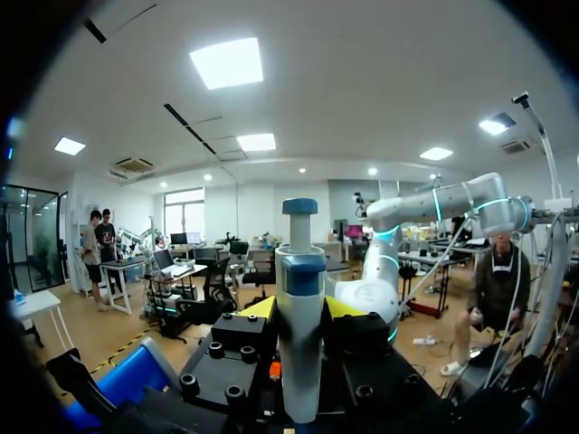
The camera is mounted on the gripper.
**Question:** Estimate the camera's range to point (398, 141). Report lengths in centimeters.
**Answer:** 294.6cm

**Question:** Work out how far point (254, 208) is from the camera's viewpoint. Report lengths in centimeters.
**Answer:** 525.5cm

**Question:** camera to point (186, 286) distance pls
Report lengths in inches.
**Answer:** 89.1in

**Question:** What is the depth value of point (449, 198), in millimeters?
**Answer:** 437mm

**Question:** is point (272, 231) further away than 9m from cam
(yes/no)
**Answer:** no

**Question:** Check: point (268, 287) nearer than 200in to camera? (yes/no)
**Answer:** yes

